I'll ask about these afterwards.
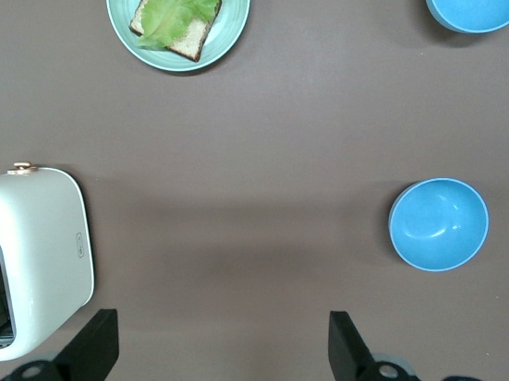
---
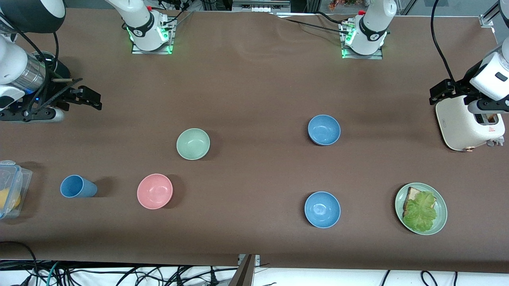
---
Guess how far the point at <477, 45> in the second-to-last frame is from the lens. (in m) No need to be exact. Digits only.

0.50

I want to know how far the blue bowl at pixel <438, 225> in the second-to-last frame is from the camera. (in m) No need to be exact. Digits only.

0.55

